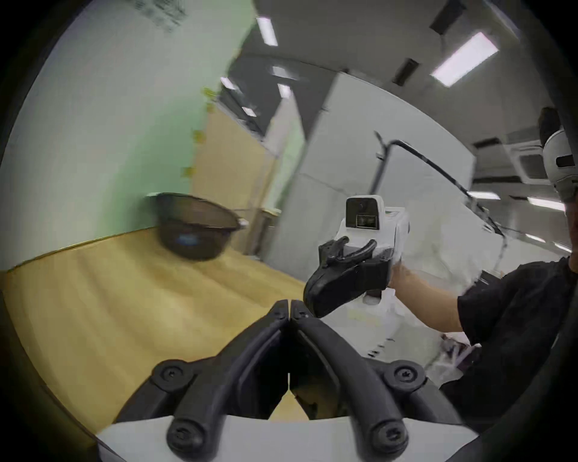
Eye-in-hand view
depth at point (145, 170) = 0.46 meters.
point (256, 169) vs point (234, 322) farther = Point (256, 169).
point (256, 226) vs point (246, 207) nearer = Point (246, 207).
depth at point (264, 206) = 2.32 meters.
